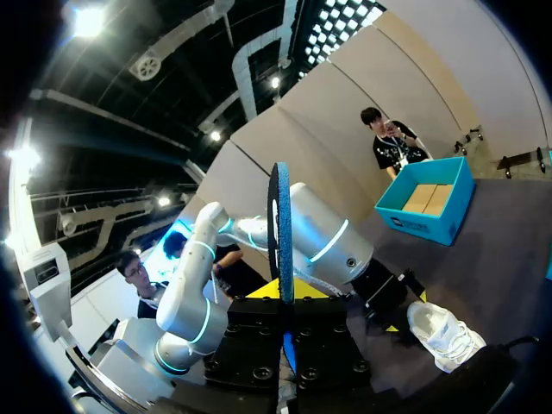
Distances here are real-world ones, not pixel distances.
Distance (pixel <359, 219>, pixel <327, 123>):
3.6ft
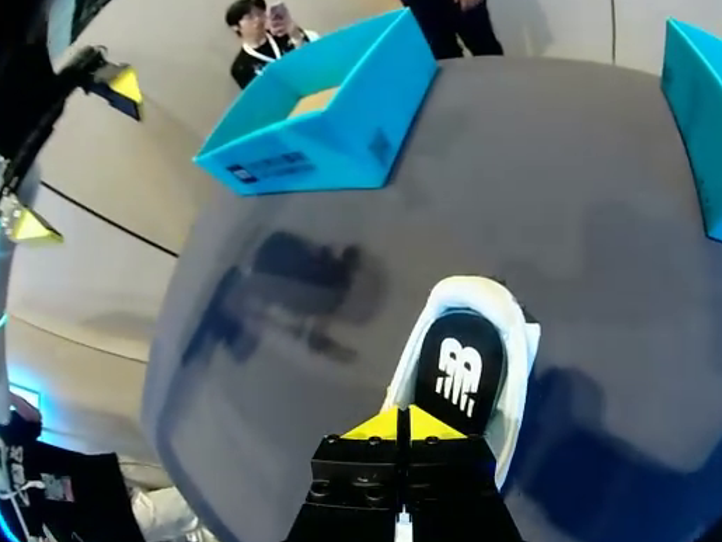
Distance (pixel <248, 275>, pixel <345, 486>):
1.5ft
